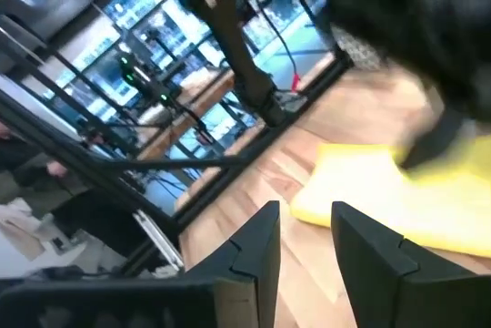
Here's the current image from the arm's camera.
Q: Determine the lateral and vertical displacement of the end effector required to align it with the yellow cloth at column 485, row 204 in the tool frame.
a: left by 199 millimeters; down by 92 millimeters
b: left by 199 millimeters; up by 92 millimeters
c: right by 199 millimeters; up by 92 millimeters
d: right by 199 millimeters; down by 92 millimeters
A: d
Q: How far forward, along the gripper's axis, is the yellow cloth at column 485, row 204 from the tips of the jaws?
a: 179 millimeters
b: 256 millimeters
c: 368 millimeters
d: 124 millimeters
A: a
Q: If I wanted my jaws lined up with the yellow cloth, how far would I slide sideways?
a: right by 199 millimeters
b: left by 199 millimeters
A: a
